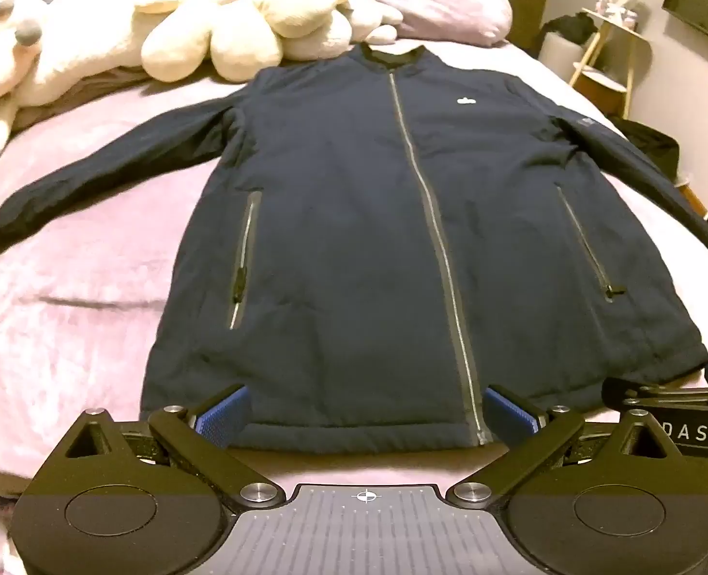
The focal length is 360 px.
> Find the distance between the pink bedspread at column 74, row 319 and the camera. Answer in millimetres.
I'd say 284 millimetres.
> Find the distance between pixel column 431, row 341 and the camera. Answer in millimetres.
I'd say 269 millimetres.
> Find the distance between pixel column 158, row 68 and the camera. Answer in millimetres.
I'd say 590 millimetres.
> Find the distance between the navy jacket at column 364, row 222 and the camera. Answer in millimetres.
I'd say 332 millimetres.
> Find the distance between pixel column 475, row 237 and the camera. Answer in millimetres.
I'd say 326 millimetres.
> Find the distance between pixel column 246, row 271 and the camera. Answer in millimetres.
I'd say 296 millimetres.
